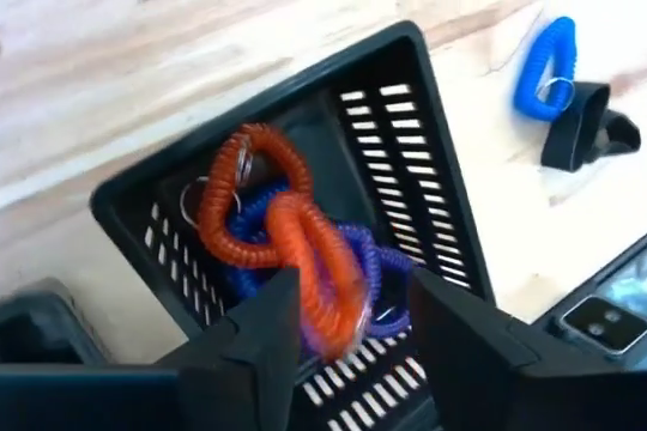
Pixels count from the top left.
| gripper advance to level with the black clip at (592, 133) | 15.0 centimetres |
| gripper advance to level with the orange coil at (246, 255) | 3.8 centimetres |
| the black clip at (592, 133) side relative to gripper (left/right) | right |
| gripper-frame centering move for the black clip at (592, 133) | right by 16.3 centimetres / up by 2.3 centimetres |
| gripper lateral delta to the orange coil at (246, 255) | left by 3.7 centimetres |
